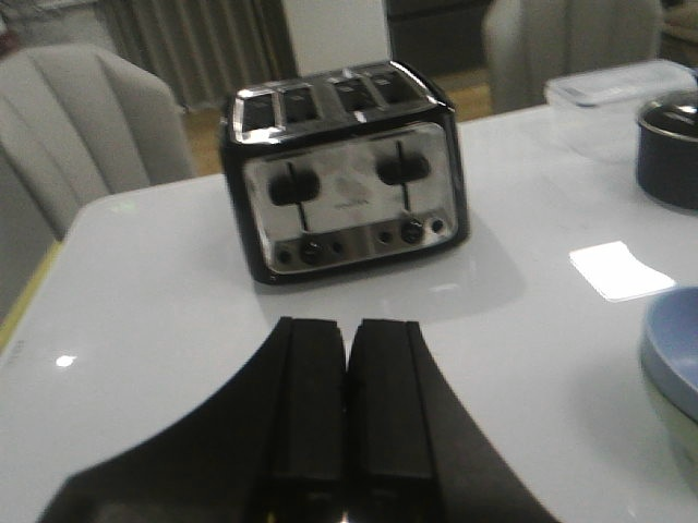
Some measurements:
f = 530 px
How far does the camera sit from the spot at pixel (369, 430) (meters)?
0.080 m
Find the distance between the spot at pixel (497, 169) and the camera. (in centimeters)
79.8 cm
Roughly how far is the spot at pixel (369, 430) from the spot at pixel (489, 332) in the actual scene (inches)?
17.7 in
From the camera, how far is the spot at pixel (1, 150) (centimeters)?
128.2 cm
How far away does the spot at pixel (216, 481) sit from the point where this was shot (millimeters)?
65 mm
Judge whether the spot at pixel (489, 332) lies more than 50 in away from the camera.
no
